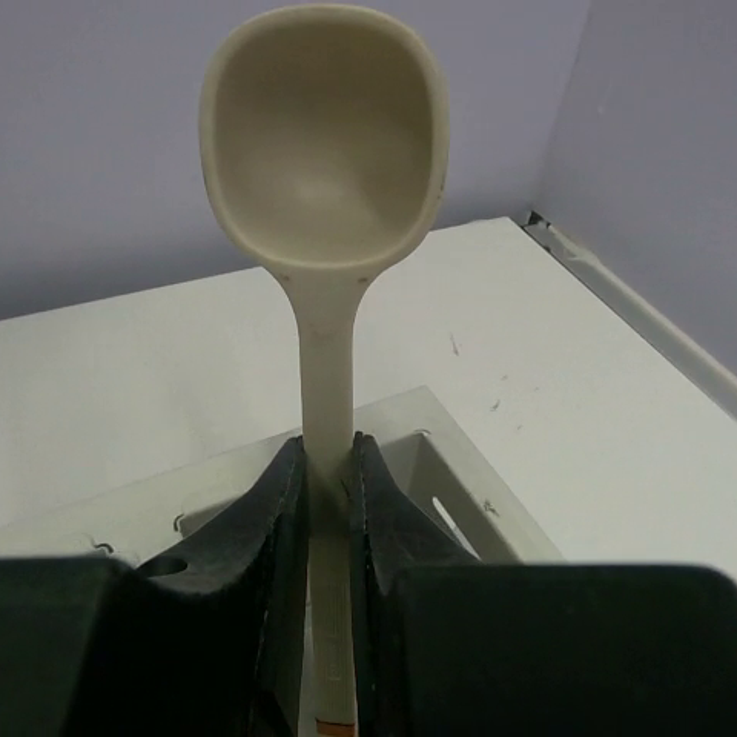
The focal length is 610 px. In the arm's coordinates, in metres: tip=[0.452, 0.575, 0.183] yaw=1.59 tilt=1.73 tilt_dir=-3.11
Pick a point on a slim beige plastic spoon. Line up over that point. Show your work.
Slim beige plastic spoon: pixel (323, 118)
Spot straight below the gripper: (333, 451)
Offset right in the picture ≈ -0.008 m
Offset up in the picture ≈ 0.017 m
Picture right, in the arm's axes = (cos(yaw), sin(yaw)) = (cos(1.59), sin(1.59)) = (-0.019, 1.000)
Picture up, in the arm's axes = (-sin(yaw), cos(yaw)) = (-1.000, -0.019)
Move = offset right · picture right + offset up · picture up = -0.008 · (-0.019, 1.000) + 0.017 · (-1.000, -0.019) = (-0.017, -0.008) m
New position = tip + move = (0.452, 0.575) + (-0.017, -0.008) = (0.435, 0.567) m
Length of the move = √((-0.017)² + (-0.008)²) = 0.019 m
Lined up before the move (within 0.02 m)? 0.019 < 0.02, so yes
